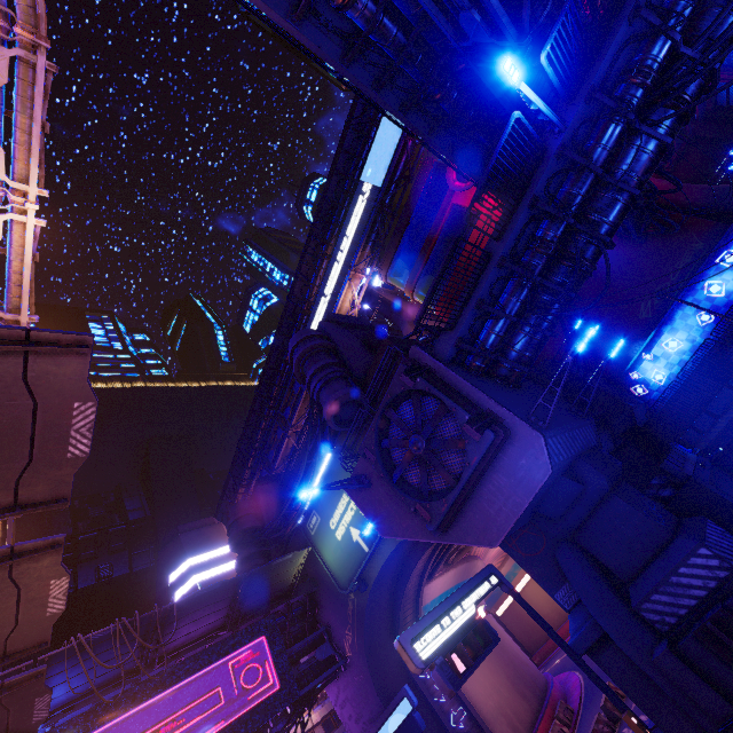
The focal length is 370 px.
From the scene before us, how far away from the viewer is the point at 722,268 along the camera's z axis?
2247 centimetres

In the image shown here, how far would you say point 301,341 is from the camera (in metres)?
24.4

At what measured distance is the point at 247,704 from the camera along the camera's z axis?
1888cm

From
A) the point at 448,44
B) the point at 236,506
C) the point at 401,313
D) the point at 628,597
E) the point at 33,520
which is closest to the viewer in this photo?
the point at 448,44

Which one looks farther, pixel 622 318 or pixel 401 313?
pixel 401 313

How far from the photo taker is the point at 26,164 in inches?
501

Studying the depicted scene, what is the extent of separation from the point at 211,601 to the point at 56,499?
1493 cm

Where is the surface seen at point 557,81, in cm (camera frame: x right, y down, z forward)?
(511, -762, 981)

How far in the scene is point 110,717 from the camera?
52.6 feet

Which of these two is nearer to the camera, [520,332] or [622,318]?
[520,332]

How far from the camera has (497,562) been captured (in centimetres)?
5416

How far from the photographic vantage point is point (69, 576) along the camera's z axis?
8680mm

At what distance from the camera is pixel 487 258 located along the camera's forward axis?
40.0 feet

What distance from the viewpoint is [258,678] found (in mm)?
19828

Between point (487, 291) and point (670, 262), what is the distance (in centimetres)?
2063

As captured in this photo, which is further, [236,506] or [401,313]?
[401,313]

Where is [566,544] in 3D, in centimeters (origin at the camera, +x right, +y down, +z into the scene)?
(791, 705, 1450)

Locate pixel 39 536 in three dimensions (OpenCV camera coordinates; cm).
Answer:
(-5334, 2774, 5978)

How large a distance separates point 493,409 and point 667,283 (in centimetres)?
2219

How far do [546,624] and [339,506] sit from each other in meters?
13.5

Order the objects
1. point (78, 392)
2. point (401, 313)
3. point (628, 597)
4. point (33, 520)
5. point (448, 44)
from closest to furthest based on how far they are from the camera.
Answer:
point (78, 392) → point (448, 44) → point (628, 597) → point (401, 313) → point (33, 520)

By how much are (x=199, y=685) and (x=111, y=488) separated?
74.1 m

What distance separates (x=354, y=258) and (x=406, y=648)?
4128 cm
